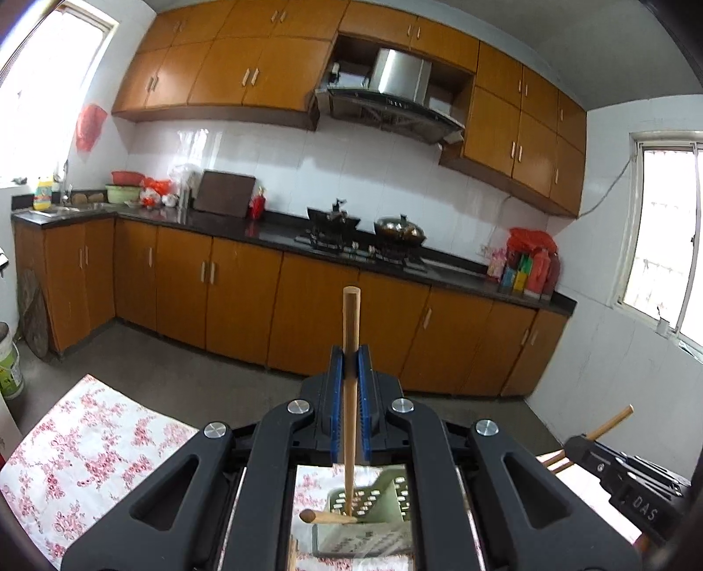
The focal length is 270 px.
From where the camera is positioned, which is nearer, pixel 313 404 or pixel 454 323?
pixel 313 404

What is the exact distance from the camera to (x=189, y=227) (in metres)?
1.205

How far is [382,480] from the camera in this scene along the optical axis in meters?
0.218

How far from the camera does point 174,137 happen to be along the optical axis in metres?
1.549

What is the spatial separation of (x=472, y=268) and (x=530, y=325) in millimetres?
640

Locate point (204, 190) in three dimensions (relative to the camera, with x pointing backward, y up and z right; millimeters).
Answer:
(-1609, 661, -1013)

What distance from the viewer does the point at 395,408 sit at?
0.077 m

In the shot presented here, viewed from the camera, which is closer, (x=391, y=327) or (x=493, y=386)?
(x=391, y=327)

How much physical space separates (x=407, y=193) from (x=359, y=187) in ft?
1.101

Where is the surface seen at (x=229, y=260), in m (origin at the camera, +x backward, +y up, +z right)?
(-1.256, 0.126, -0.607)

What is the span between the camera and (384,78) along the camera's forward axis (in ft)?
4.122

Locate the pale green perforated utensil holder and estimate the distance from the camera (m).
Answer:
[382,500], 0.208 m

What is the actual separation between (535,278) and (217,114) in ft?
8.060

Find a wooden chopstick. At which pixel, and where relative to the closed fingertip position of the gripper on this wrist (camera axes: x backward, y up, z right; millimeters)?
(349,395), offset (12, -16, 0)

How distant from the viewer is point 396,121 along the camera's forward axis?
142.6cm

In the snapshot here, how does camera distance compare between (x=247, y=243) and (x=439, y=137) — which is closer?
(x=247, y=243)

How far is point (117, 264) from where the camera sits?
3.994ft

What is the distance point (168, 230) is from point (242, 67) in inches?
41.79

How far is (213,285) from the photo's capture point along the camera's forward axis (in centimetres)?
128.8
